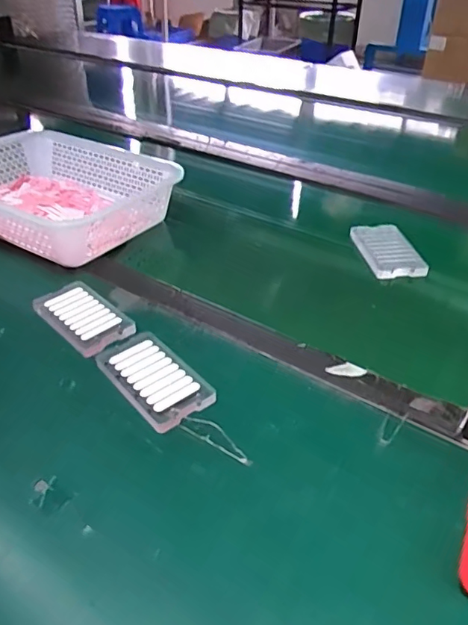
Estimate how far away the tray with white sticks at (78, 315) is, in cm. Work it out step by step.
Edges: (32, 302), (135, 331)
True size ≈ 12.3 cm
Size in the image = √((135 − 32)² + (331 − 302)²) = 107 px
Focal length ≈ 530 px
Distance = focal length × true size / size in the image = 530 × 12.3 / 107 = 60.9 cm
